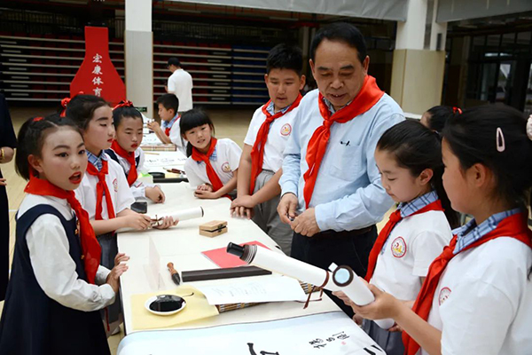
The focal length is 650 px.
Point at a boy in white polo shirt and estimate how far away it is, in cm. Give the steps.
Position in the image: (270, 145)
Edge pixels: (258, 224), (285, 44)
Size in the image = sqrt((285 - 258)^2 + (224 - 44)^2) = 182 px
Real size ≈ 78.6 cm
Distance from the camera = focal length * real size / size in the image = 650 * 78.6 / 182 = 280.7 cm
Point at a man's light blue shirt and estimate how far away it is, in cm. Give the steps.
Position in the image: (341, 166)
Edge pixels: (316, 90), (336, 230)
Size in the image = sqrt((336 - 316)^2 + (230 - 90)^2) = 141 px
Real size ≈ 47.1 cm
Distance from the camera = focal length * real size / size in the image = 650 * 47.1 / 141 = 217.1 cm
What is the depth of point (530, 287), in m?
1.47
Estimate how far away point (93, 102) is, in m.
2.49
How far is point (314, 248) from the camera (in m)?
2.26
